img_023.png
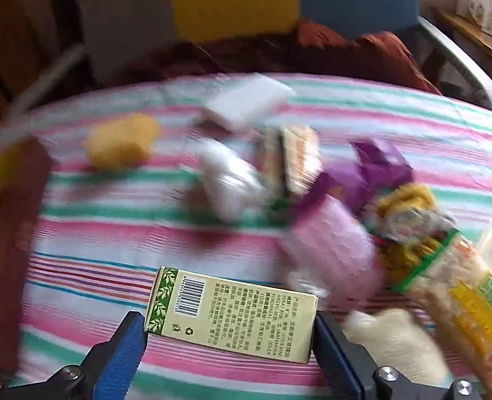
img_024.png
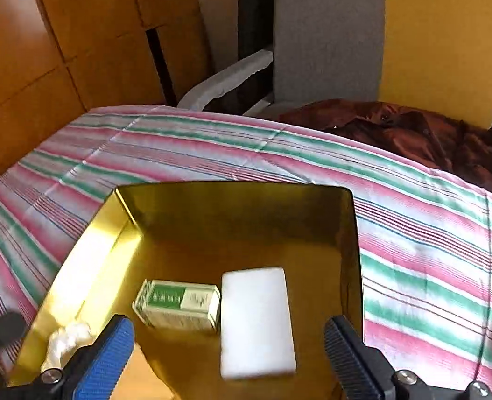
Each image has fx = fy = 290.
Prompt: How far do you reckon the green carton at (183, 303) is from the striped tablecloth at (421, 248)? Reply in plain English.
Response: The real-world distance between the green carton at (183, 303) and the striped tablecloth at (421, 248) is approximately 25 cm.

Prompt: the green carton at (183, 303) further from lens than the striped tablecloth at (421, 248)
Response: No.

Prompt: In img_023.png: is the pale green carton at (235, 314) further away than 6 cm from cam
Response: Yes.

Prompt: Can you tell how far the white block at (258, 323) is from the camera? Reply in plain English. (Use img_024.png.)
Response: Measured from the camera, the white block at (258, 323) is 21 cm away.

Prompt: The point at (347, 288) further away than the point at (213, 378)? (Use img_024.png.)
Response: Yes.

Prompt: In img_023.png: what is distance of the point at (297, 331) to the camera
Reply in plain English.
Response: Looking through the camera, the point at (297, 331) is about 10 cm away.

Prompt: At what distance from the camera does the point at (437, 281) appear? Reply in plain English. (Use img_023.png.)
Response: Relative to the camera, the point at (437, 281) sits at a depth of 13 cm.

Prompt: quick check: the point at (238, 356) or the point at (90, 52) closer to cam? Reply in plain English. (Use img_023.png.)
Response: Of the two, the point at (238, 356) and the point at (90, 52), the one nearest the camera is the point at (238, 356).

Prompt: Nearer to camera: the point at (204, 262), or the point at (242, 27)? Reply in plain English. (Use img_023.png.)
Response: Out of the point at (204, 262) and the point at (242, 27), closest to the camera is the point at (204, 262).

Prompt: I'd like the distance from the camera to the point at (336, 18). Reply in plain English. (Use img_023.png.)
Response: Along the camera's viewing axis, the point at (336, 18) is 69 cm out.

